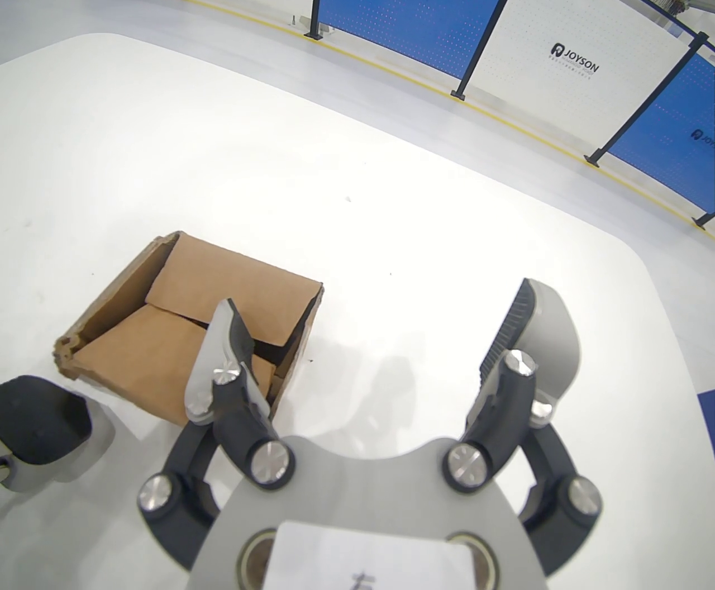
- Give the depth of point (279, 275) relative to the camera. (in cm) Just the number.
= 14.2
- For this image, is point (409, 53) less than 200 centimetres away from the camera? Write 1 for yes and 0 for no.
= 0
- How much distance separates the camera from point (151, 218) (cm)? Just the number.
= 22.2
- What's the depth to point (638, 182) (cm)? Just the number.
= 254.7
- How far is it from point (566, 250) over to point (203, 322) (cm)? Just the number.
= 44.6
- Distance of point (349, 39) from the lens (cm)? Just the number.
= 254.2
